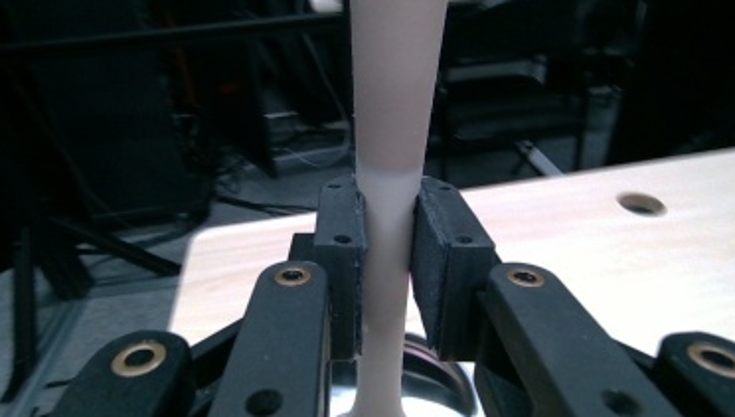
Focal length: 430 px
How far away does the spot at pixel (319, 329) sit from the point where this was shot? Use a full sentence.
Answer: The range from the camera to the spot at pixel (319, 329) is 6.2 centimetres.
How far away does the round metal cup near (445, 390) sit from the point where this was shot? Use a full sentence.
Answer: The range from the camera to the round metal cup near (445, 390) is 33.1 centimetres.
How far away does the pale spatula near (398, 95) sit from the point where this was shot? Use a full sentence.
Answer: The range from the camera to the pale spatula near (398, 95) is 8.3 centimetres.
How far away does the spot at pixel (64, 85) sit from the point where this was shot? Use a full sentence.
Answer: The range from the camera to the spot at pixel (64, 85) is 130.2 centimetres.
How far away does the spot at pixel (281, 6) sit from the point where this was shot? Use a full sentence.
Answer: The range from the camera to the spot at pixel (281, 6) is 141.5 centimetres.
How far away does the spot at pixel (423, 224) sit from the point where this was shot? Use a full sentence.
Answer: The range from the camera to the spot at pixel (423, 224) is 9.4 centimetres.
